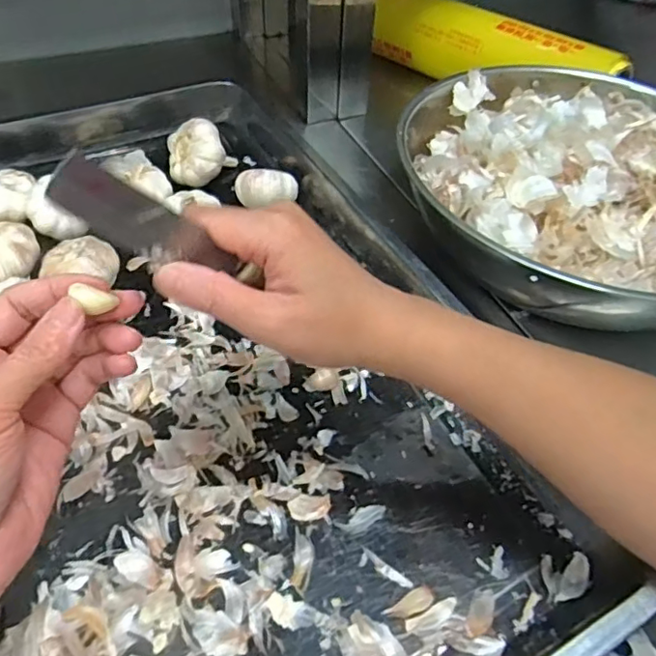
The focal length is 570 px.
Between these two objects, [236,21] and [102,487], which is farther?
[236,21]

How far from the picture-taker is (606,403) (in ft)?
0.92

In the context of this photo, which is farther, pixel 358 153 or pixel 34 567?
pixel 358 153

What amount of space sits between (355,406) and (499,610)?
14.2 centimetres

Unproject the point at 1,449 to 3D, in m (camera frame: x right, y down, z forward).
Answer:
(-0.125, 0.045, 0.225)

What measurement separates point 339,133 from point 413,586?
49.3 cm

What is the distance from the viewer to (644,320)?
0.41 metres

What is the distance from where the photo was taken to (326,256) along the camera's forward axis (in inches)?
10.45

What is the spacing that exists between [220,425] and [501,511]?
0.18 metres

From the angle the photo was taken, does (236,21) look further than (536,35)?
Yes

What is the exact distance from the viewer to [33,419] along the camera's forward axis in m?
0.27

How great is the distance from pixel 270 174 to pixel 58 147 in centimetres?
27.6

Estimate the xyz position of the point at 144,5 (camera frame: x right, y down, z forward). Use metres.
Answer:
(-0.377, -0.661, 1.078)

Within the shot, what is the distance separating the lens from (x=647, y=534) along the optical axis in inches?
11.11

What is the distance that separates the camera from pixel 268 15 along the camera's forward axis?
0.79 meters

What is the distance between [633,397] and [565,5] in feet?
3.52

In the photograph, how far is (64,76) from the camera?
0.82 m

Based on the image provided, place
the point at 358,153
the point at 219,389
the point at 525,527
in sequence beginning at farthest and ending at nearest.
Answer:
the point at 358,153 → the point at 219,389 → the point at 525,527

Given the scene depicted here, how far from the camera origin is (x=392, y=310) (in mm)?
285

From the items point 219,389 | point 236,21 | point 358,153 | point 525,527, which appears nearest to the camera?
point 525,527

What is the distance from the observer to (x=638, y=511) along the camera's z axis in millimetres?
280

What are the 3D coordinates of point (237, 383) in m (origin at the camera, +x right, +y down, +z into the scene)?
(-0.064, 0.036, 0.412)

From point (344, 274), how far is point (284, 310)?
0.04 m
